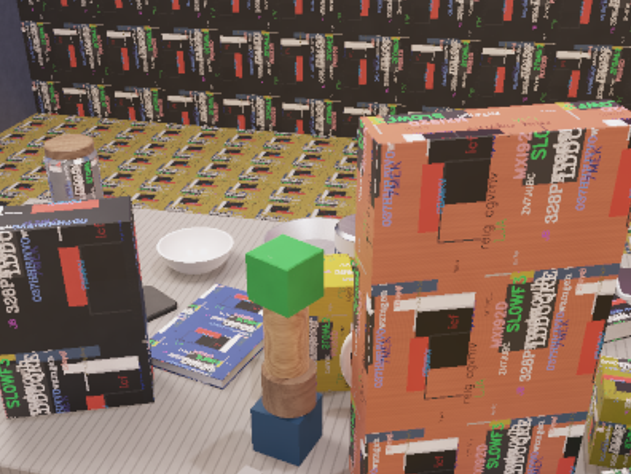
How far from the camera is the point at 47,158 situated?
1096 millimetres

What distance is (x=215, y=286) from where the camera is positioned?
1.005 metres

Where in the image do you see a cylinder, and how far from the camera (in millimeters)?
(290,393), 703 millimeters

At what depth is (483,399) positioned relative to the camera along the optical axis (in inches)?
25.49

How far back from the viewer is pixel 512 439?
0.672 m

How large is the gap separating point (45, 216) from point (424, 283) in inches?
14.29

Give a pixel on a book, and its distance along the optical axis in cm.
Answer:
(211, 337), 90.1 cm

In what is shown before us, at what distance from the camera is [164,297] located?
0.990 m

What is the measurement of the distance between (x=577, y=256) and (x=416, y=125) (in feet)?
0.513

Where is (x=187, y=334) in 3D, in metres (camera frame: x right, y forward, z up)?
(-0.148, 0.907, -0.112)

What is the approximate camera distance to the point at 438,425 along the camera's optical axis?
25.66 inches

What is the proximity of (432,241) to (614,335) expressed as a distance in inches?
17.44

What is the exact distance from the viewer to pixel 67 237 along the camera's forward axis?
2.346 ft

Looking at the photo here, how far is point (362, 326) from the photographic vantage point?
622 mm

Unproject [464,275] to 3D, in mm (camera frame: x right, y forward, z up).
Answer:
(108, 591, -28)

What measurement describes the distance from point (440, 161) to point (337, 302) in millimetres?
271
